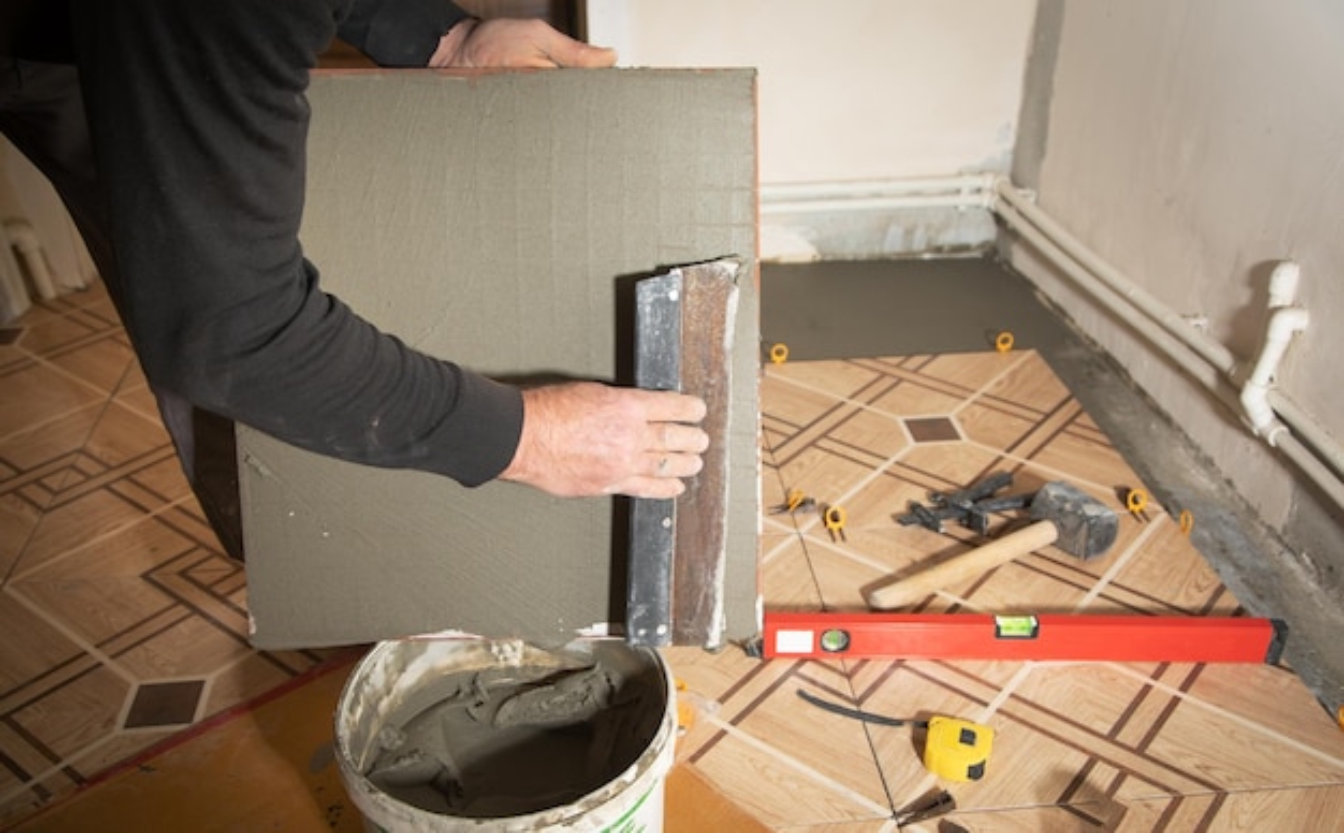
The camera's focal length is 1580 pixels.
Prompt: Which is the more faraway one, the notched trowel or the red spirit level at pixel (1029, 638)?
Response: The red spirit level.

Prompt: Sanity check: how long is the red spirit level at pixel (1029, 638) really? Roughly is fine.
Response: 2 feet.

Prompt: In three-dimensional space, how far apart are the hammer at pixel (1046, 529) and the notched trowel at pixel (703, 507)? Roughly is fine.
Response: 2 feet.

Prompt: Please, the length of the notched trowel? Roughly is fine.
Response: 1 foot.

